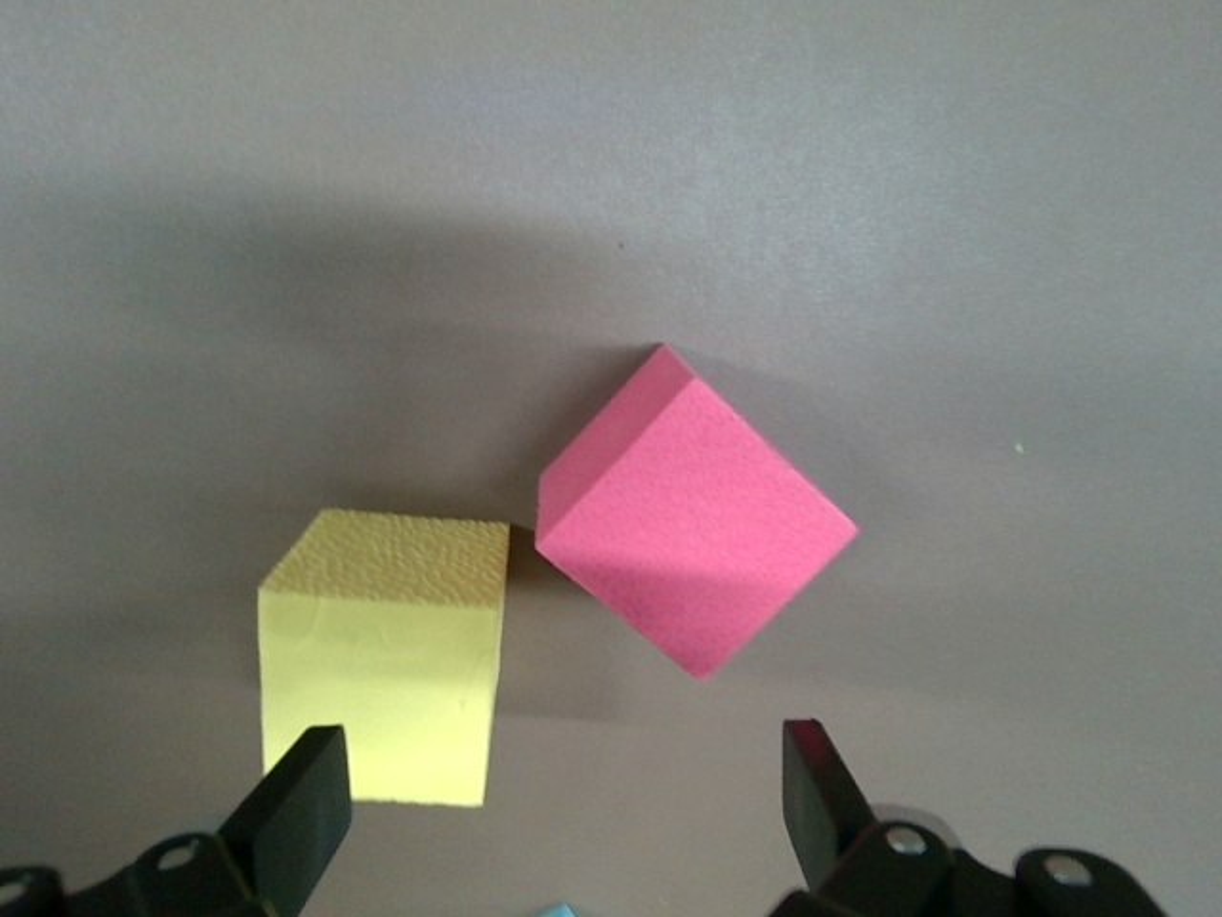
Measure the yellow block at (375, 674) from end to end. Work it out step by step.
Physical span ≈ 8.3 cm
Edge pixels: (366, 799), (387, 515)
Apparent span = √((387 - 366)² + (799 - 515)²) = 285 px
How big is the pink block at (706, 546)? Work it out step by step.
Physical span ≈ 7.7 cm
Edge pixels: (583, 430), (776, 612)
Apparent span = √((776 - 583)² + (612 - 430)²) = 265 px
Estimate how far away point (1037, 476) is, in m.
0.250
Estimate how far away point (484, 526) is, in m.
0.239
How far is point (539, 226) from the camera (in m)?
0.217
